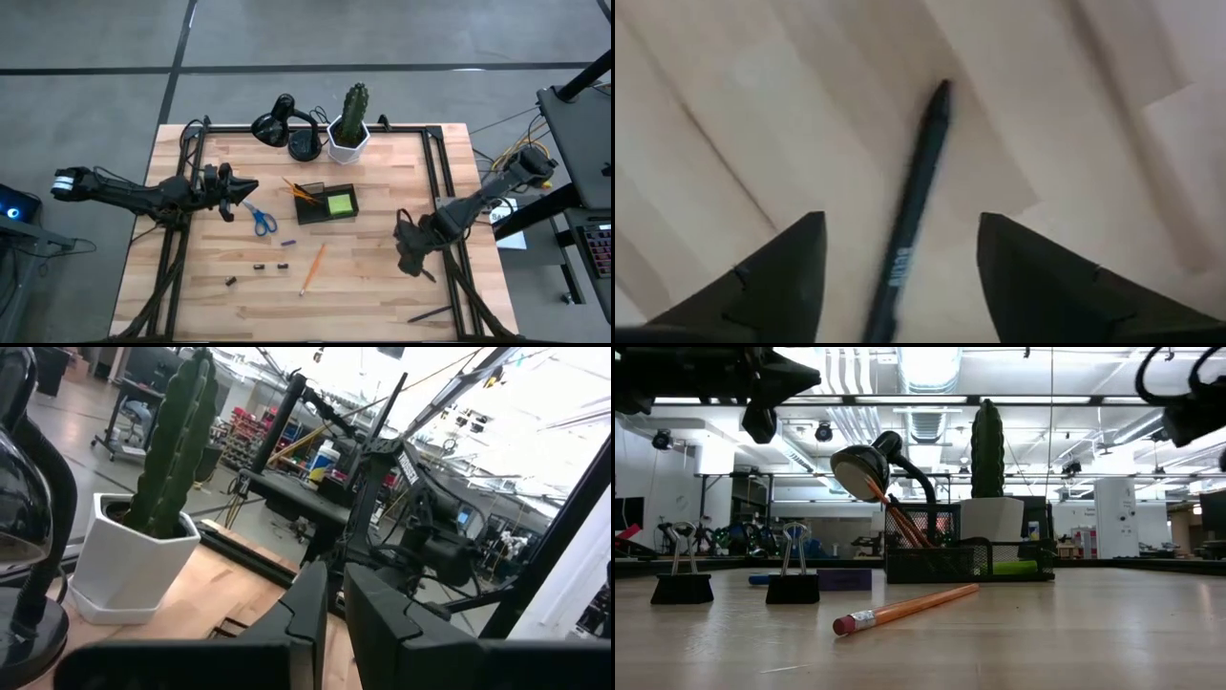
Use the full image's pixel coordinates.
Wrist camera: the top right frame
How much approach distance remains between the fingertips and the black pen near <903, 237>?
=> 57 mm
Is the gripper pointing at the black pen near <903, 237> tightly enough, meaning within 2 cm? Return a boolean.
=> False
